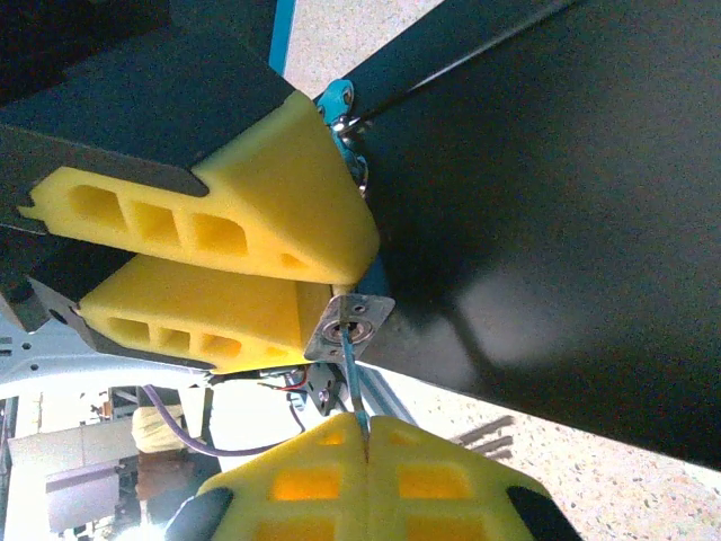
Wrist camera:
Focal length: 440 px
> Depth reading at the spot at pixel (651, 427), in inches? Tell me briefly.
Estimated at 2.4 inches.
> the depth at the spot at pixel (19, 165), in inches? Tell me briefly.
Close to 2.9 inches.
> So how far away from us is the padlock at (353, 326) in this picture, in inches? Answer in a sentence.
It's about 4.0 inches away.
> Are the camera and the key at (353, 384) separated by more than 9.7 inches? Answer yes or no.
no
